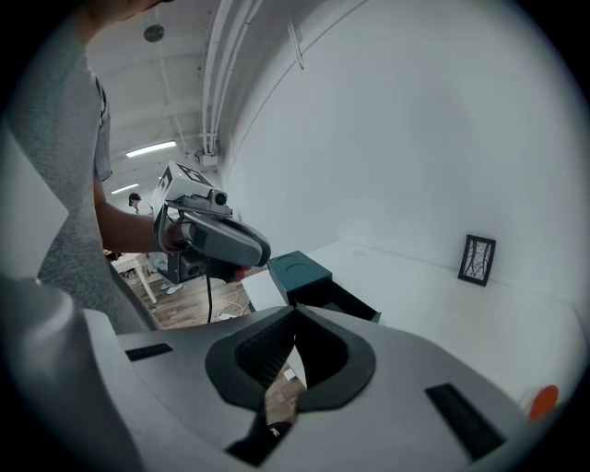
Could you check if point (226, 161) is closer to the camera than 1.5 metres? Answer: Nope
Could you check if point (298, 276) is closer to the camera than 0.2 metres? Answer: Nope
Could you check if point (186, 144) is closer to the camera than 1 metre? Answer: Nope
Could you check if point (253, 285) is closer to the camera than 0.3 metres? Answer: Nope
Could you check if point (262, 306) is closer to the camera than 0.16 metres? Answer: Nope
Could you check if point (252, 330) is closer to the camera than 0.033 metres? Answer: Nope
